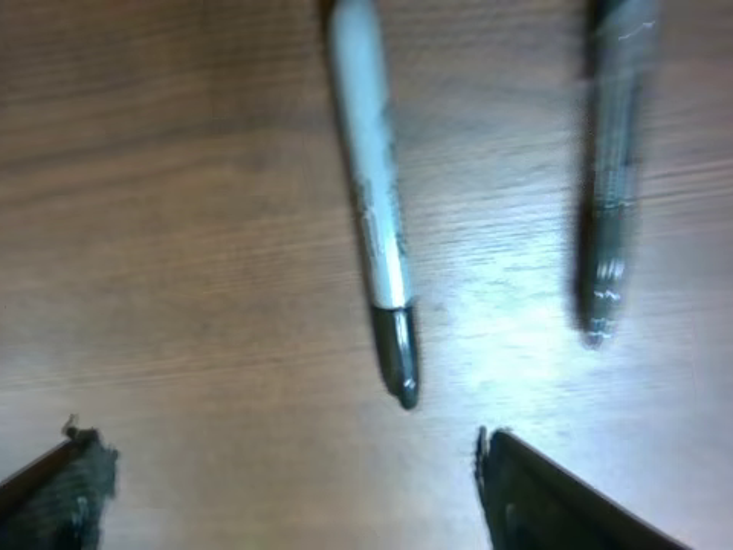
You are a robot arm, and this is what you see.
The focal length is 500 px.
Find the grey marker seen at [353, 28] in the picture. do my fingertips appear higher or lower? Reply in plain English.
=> In the picture, the fingertips appear lower than the grey marker seen at [353, 28].
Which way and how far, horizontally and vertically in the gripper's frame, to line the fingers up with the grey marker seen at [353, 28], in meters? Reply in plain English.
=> Shift 0.01 m to the right and 0.08 m up.
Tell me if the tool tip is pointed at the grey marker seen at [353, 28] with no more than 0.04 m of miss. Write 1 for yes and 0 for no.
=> 0
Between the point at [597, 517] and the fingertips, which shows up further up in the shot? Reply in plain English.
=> In the shot, the fingertips appear further up.
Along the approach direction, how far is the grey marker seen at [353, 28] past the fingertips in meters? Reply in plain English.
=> 0.06 m.
